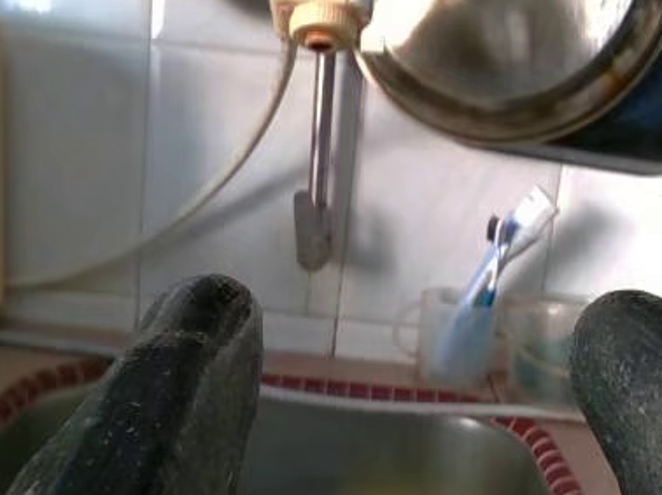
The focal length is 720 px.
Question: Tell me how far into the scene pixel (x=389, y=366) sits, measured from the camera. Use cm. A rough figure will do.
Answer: 66 cm.

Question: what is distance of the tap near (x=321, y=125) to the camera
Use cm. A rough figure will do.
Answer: 62 cm.

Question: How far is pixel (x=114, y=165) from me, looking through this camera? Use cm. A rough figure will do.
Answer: 66 cm.

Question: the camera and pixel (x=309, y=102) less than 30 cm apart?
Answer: No.

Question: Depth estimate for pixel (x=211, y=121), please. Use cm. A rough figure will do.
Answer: 65 cm.

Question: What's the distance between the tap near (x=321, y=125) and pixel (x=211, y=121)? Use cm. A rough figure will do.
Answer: 11 cm.

